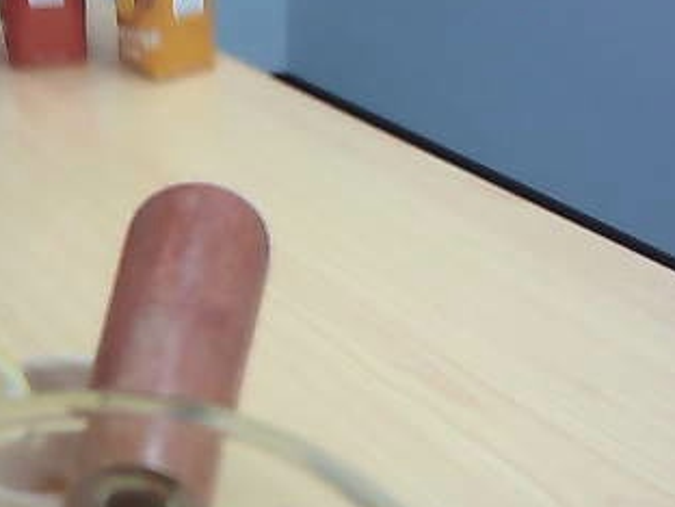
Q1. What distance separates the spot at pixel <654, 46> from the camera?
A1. About 1.74 meters.

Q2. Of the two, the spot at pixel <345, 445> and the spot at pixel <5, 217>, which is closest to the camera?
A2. The spot at pixel <345, 445>.

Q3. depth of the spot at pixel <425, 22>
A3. About 2.16 meters.

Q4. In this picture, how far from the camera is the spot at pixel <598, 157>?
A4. About 1.90 meters.

